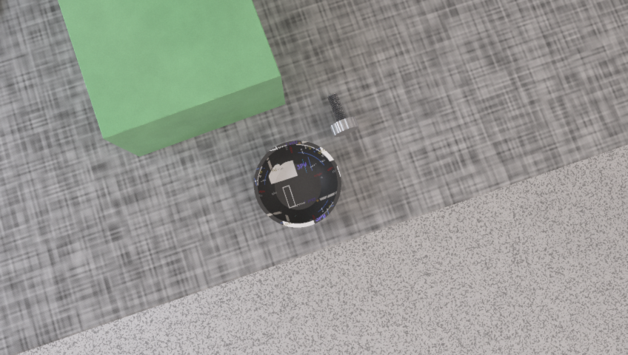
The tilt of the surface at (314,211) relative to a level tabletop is 53°.
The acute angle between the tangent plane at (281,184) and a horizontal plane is 0°.
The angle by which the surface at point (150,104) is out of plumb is 90°.
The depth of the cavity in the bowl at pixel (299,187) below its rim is 27 mm.
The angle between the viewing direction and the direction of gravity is 7°.
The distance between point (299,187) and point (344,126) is 79 mm.
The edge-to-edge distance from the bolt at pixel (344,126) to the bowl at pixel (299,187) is 25 mm.
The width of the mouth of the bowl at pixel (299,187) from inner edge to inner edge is 80 mm.
